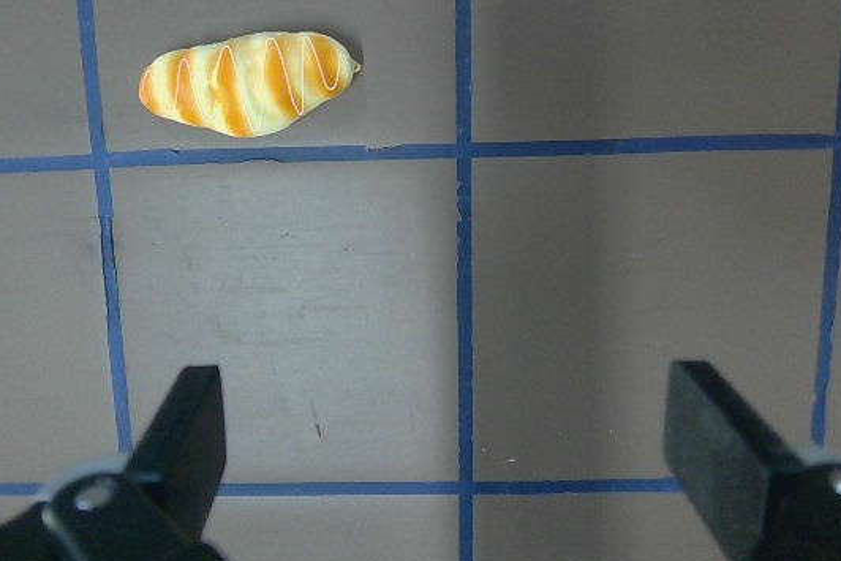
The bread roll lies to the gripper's left.
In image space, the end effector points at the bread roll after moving up.
